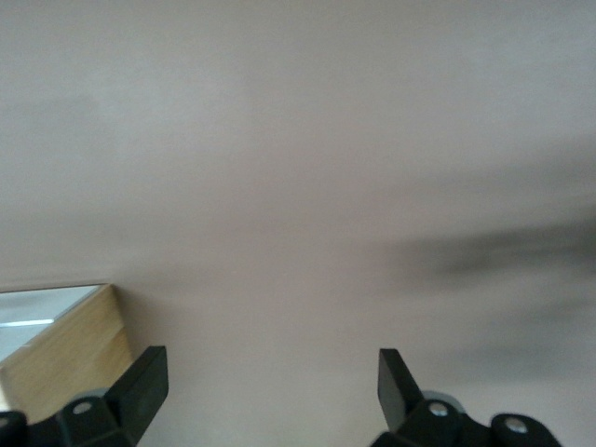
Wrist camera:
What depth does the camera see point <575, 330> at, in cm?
52.9
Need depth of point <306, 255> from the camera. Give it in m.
0.518
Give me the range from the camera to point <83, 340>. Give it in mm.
475
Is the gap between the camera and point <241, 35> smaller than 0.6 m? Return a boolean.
True
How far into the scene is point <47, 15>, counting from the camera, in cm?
44.9
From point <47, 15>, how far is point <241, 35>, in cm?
24.6
